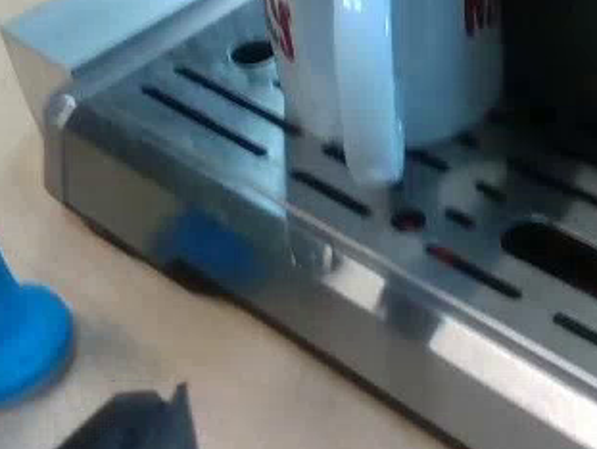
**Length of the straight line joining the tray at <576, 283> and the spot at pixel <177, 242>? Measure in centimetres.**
14.1 cm

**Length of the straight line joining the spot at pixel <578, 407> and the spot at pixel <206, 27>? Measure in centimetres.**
23.0 cm

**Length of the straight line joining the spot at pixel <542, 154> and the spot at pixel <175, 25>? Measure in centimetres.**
17.1 cm

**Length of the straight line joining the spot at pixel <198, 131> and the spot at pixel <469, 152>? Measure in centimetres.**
9.7 cm

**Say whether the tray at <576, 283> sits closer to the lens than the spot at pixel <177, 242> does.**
Yes

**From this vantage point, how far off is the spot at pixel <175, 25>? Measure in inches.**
18.9 in

